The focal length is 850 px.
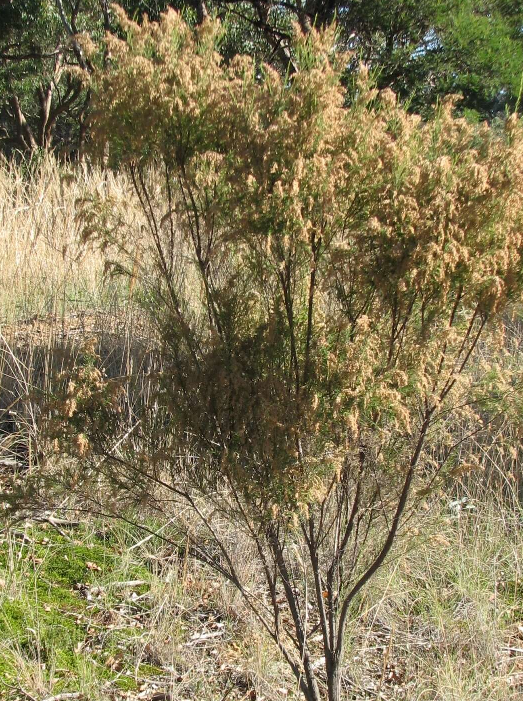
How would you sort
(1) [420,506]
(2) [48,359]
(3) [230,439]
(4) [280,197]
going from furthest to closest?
(2) [48,359] > (1) [420,506] > (3) [230,439] > (4) [280,197]

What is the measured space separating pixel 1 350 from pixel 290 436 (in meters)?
2.90

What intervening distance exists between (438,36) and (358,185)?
1156cm

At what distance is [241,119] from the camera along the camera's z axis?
6.84 feet

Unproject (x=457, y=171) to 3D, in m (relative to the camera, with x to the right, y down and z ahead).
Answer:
(0.48, -0.43, 2.08)

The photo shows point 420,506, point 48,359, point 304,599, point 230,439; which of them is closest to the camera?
point 230,439

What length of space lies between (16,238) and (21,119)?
37.4ft

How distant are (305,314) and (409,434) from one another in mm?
502

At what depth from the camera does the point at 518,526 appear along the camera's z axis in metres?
4.80

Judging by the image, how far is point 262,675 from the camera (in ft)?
10.8

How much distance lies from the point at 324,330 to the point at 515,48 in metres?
11.9

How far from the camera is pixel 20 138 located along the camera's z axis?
18.9 meters

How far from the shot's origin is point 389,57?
40.8ft

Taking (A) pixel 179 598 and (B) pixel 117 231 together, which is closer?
(B) pixel 117 231

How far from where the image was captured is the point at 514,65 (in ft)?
41.4

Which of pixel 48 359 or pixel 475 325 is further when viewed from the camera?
pixel 48 359

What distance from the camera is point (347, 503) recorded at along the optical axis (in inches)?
112

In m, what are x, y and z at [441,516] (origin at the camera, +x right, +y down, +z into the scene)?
(0.82, 0.76, 3.83)

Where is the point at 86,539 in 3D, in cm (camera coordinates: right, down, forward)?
(-85, 92, 411)

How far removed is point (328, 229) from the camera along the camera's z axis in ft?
7.05

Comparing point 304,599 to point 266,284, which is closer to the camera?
point 266,284

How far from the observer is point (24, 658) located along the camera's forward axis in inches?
122

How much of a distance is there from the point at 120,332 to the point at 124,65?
3.67 m
